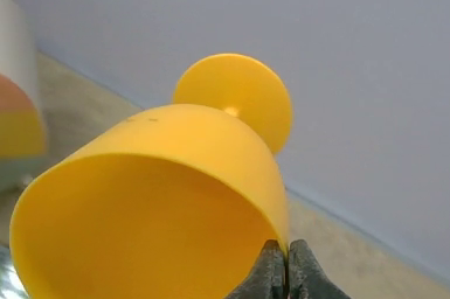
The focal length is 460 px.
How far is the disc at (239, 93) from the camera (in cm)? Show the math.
Actual span: about 6.7 cm
Endpoints: (189, 68), (291, 120)
Span in pixels = sqrt((291 - 189)^2 + (120 - 68)^2) = 114 px
Depth = focal length * actual span / span in pixels = 460 * 6.7 / 114 = 27.0 cm
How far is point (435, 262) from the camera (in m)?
0.79
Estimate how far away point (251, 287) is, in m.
0.10
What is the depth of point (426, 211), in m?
0.73
